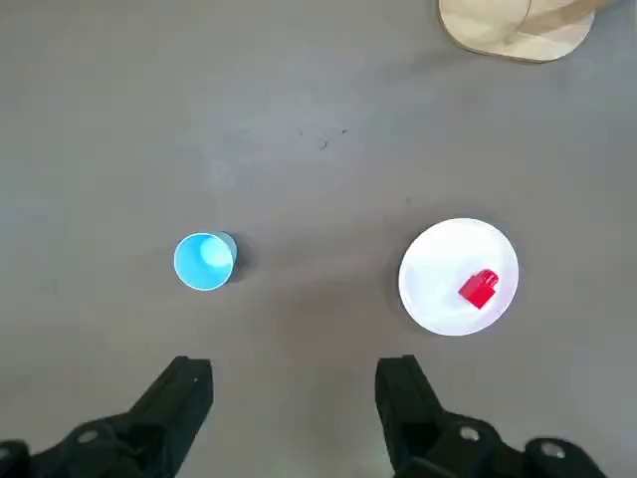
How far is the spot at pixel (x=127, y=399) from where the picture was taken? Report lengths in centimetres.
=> 62.2
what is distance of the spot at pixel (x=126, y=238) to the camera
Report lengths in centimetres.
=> 57.3
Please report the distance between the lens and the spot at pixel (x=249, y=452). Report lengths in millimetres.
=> 644
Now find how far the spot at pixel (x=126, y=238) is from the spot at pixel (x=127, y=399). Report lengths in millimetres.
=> 268
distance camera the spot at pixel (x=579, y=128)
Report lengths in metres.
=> 0.565
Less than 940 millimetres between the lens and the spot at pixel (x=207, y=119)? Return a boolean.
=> True
